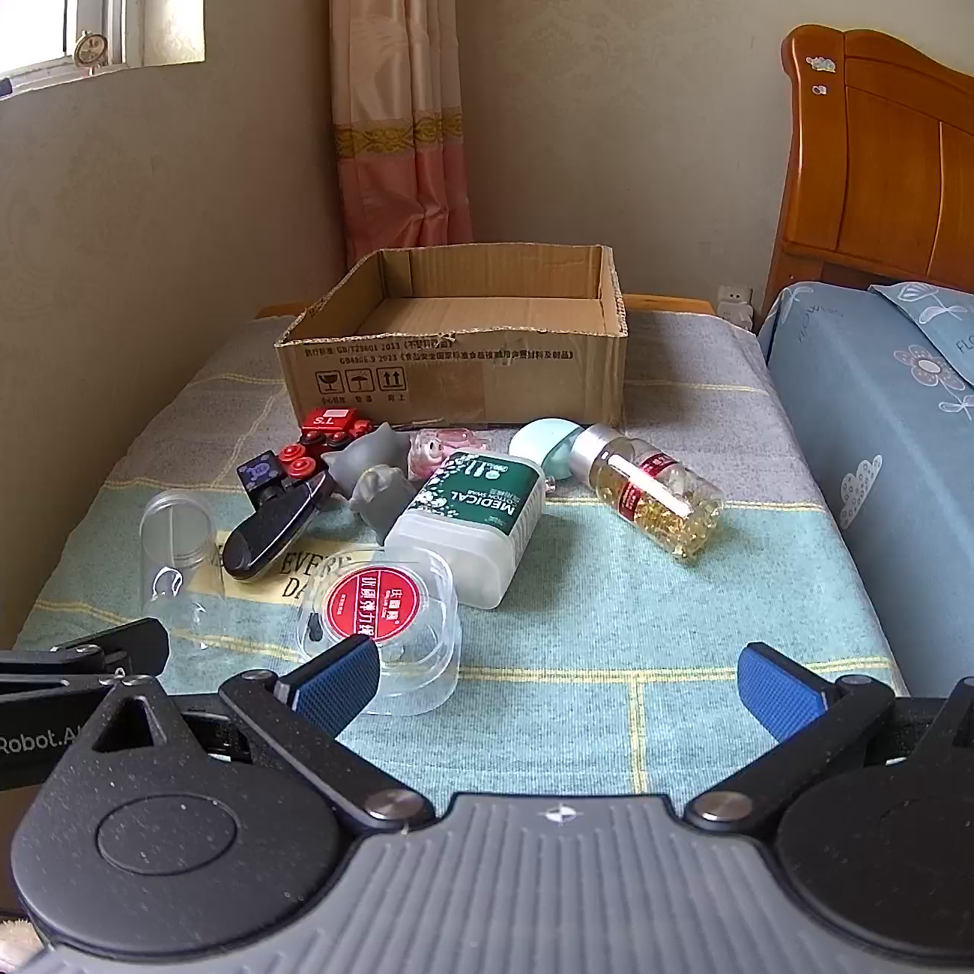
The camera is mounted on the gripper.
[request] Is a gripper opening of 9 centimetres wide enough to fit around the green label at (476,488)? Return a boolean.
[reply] True
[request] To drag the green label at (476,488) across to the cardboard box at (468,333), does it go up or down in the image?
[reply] up
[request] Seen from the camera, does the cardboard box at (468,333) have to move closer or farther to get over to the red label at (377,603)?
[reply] closer
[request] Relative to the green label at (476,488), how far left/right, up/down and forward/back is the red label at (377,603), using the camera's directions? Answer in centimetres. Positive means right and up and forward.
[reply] (-3.8, -5.4, -5.5)
